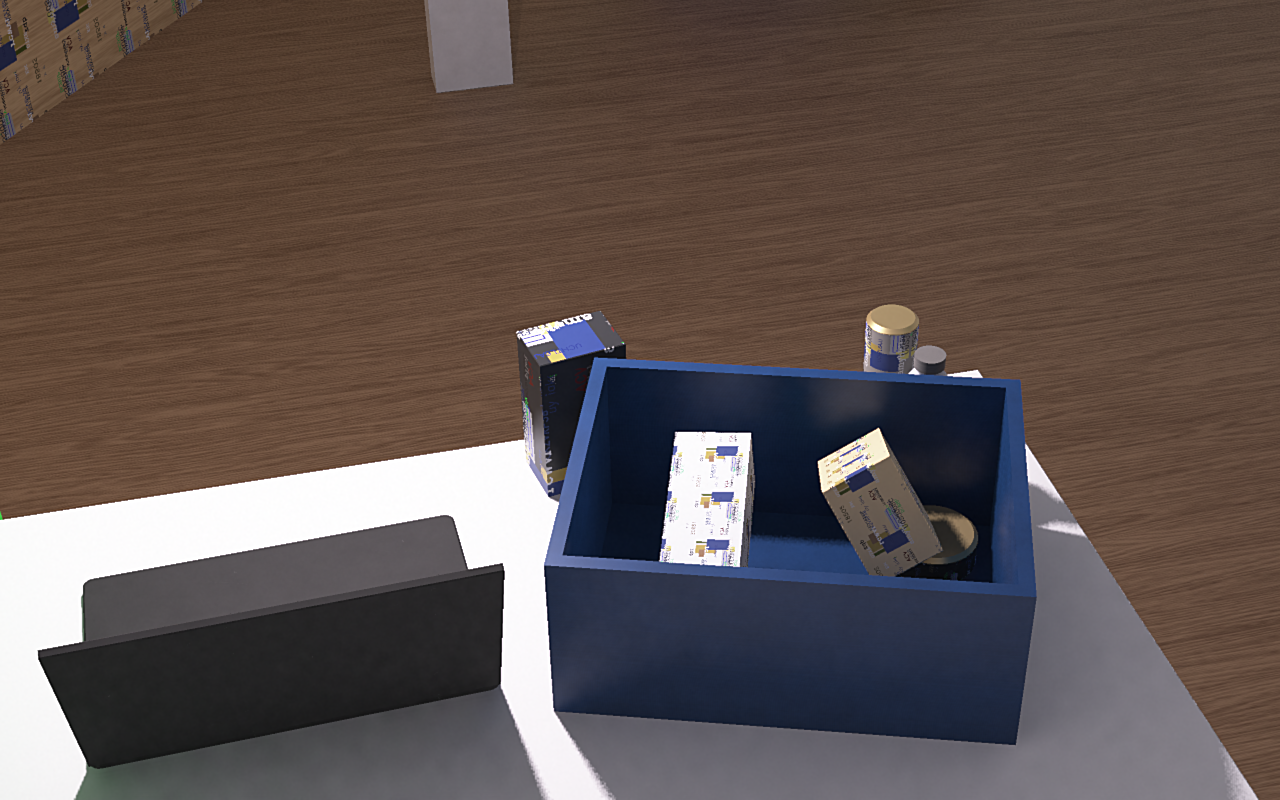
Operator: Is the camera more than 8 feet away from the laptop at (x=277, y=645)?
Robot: nope
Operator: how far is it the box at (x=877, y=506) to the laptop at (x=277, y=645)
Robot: Just about 1.7 feet.
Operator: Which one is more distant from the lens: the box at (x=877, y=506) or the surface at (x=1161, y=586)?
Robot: the surface at (x=1161, y=586)
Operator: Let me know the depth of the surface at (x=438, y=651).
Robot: About 5.1 feet.
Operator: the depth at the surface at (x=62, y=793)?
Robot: Looks like 5.1 feet.
